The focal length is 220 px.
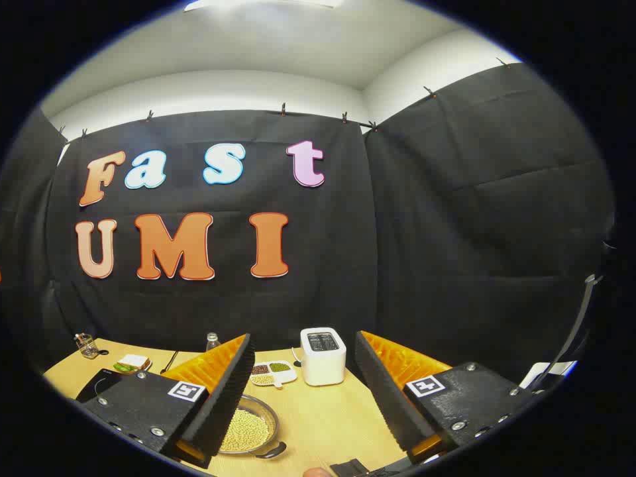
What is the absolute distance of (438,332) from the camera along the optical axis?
659 mm

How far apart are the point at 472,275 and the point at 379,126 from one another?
1050mm

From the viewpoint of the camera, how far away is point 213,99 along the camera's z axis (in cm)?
189.4

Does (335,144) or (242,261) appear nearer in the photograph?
(242,261)

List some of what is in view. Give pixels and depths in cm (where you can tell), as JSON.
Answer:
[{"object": "white toaster", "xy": [322, 356], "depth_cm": 48.3}, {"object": "pot", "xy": [248, 430]}, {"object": "worktop", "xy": [325, 414]}, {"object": "small divided dish", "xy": [273, 373], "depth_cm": 54.1}, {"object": "short dark handle", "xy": [273, 452]}]

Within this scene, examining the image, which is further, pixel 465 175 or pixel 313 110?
pixel 313 110

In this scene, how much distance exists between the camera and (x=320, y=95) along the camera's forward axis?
238.2cm

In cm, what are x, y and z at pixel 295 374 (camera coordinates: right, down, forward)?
(-5.9, 48.5, 53.9)

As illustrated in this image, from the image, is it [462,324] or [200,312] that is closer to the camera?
[462,324]

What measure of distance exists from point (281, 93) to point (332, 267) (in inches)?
109.19

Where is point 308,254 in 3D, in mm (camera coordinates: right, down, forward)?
(-42, 83, 950)

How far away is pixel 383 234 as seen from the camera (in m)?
1.021

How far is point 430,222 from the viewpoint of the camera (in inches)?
31.11

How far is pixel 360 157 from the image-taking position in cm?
108.9

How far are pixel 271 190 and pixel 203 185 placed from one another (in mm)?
310

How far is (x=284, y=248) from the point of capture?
920 millimetres

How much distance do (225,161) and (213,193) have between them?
18.0 centimetres

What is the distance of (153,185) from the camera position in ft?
2.262
